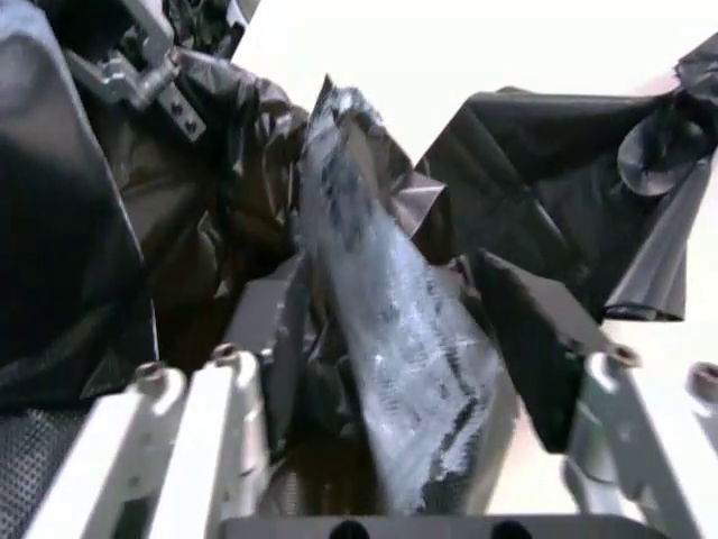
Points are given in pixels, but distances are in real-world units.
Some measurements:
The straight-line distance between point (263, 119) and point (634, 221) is 12.7 inches.
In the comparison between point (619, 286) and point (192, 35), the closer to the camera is point (619, 286).
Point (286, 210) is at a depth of 9.0 inches.
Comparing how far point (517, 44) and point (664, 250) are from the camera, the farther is point (517, 44).
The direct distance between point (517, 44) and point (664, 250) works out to 9.2 inches.
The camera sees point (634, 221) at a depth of 12.5 inches.
